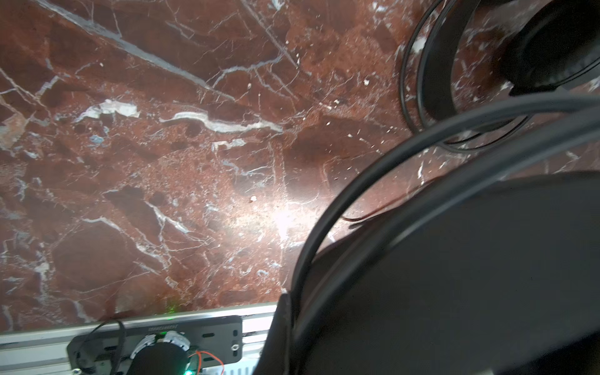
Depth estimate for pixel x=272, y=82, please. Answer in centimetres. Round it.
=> 23 cm or so.
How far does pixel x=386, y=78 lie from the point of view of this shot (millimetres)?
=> Around 258 mm.
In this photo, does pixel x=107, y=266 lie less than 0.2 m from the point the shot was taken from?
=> Nope.
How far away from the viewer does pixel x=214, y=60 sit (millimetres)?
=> 213 mm from the camera.
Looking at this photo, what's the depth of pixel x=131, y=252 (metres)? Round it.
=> Its depth is about 0.24 m.
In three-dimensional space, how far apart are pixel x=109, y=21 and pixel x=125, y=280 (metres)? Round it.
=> 0.25 m
